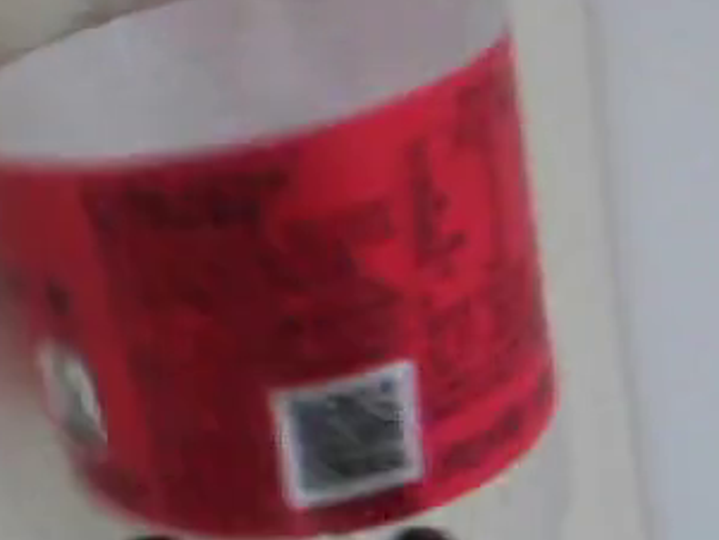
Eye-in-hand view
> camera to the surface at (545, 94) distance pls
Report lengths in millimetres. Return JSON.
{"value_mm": 223}
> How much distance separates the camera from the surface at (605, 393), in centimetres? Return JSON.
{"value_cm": 26.2}
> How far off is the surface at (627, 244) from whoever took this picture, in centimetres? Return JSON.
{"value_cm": 25.8}
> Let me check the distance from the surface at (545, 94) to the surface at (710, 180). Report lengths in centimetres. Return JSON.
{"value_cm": 5.3}
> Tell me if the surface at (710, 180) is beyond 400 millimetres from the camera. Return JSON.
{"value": false}
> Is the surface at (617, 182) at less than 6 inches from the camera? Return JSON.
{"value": false}
